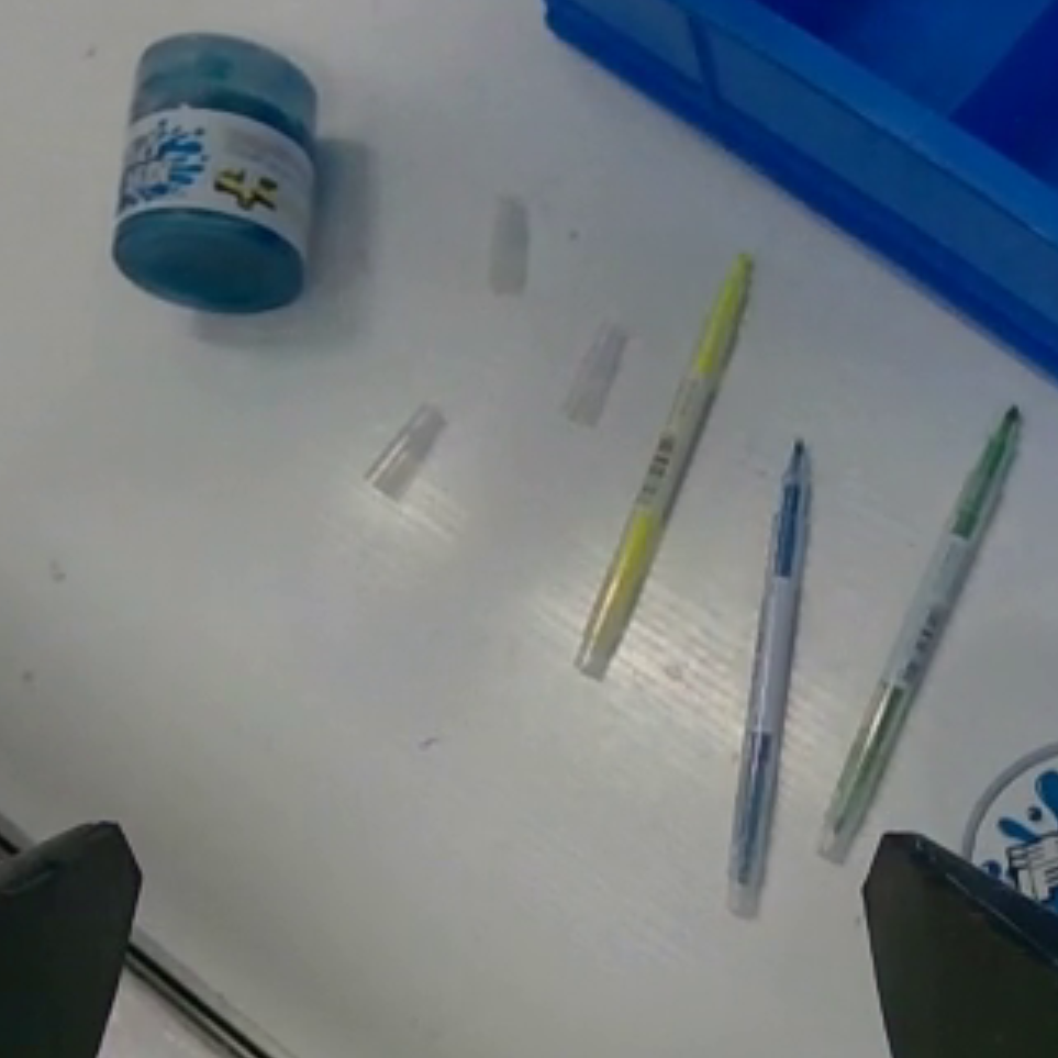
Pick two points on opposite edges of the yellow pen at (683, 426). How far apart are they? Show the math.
Actual size ≈ 14.5 cm
Opposite edges: (587, 675), (750, 258)
Size in the image = sqrt((750 - 587)^2 + (675 - 258)^2) = 448 px
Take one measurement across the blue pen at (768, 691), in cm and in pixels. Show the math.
Actual size ≈ 14.5 cm
Opposite edges: (741, 915), (799, 444)
Size in the image = sqrt((799 - 741)^2 + (915 - 444)^2) = 475 px
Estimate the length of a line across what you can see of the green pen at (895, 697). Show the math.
Actual size ≈ 14.3 cm
Opposite edges: (828, 855), (1017, 412)
Size in the image = sqrt((1017 - 828)^2 + (855 - 412)^2) = 482 px
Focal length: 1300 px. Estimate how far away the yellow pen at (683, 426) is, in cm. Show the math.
Depth = focal length * actual size / size in the image = 1300 * 14.5 / 448 = 42.1 cm
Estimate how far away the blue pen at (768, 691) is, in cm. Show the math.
Depth = focal length * actual size / size in the image = 1300 * 14.5 / 475 = 39.7 cm
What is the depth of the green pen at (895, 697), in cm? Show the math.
Depth = focal length * actual size / size in the image = 1300 * 14.3 / 482 = 38.6 cm
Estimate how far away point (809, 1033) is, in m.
0.371
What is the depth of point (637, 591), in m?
0.409
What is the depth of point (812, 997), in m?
0.373
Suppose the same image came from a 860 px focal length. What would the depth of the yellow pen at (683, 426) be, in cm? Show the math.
Depth = focal length * actual size / size in the image = 860 * 14.5 / 448 = 27.8 cm
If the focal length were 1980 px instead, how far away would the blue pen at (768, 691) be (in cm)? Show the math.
Depth = focal length * actual size / size in the image = 1980 * 14.5 / 475 = 60.4 cm
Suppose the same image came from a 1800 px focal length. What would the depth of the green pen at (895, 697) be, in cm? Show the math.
Depth = focal length * actual size / size in the image = 1800 * 14.3 / 482 = 53.4 cm
